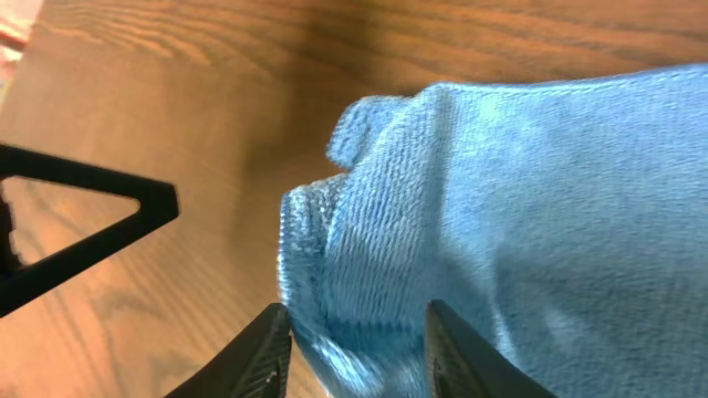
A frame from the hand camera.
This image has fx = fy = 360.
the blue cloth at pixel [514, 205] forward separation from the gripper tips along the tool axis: 47 millimeters
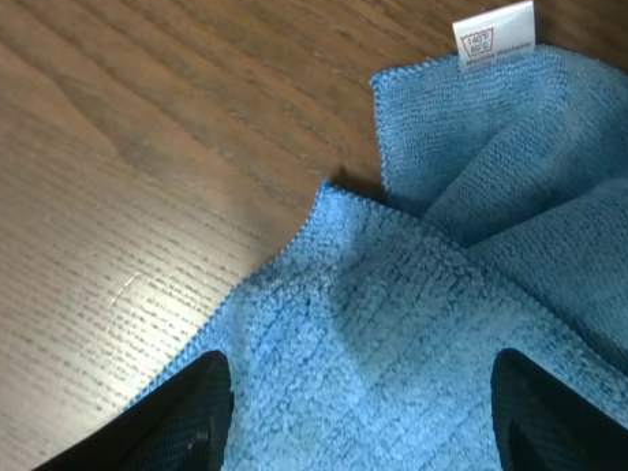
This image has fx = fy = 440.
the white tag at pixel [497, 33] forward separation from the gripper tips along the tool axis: 86 millimeters
